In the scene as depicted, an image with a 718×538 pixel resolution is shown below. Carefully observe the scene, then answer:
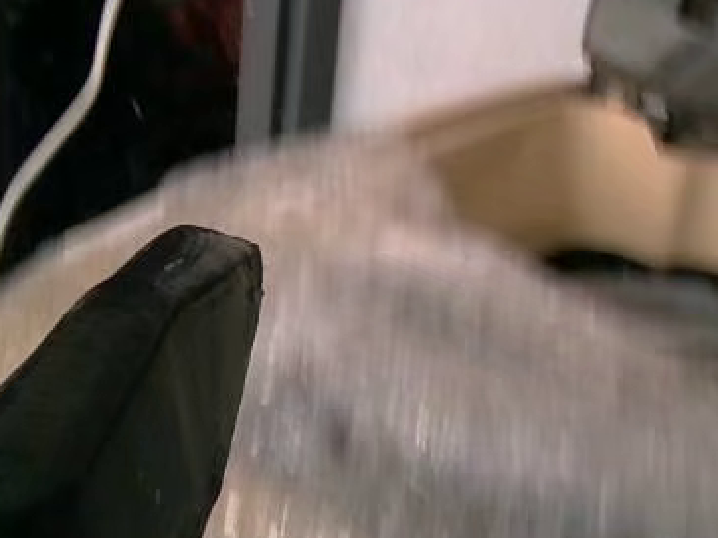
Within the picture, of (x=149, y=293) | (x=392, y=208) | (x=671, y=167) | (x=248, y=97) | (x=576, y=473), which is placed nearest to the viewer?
(x=149, y=293)

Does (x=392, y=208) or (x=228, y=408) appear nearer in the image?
(x=228, y=408)

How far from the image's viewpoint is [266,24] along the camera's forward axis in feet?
2.71

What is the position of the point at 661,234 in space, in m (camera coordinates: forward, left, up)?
(0.481, -0.189, 0.021)

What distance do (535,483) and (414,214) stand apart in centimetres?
11.8

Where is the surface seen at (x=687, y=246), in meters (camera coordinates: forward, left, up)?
(0.476, -0.203, 0.013)

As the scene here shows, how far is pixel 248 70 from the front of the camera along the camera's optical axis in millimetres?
852

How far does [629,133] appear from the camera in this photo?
0.47 metres

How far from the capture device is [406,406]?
0.623 feet

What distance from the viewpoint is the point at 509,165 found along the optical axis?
0.45 meters

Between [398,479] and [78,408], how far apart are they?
124 mm

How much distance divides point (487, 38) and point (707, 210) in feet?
1.09

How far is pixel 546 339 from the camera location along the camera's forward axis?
189mm

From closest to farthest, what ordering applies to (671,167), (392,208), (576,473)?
(576,473) < (392,208) < (671,167)

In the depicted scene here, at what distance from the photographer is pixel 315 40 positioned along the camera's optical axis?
82.9 cm

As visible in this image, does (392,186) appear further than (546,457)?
Yes

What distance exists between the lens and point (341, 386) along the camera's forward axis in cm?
20.0

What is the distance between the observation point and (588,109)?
486 mm

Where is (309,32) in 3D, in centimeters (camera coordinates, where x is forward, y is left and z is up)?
(82.2, 5.0, 24.4)

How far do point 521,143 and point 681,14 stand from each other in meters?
0.13

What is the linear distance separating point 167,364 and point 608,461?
0.12m

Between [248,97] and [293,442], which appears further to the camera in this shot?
[248,97]

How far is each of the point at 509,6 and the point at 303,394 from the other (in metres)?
0.59
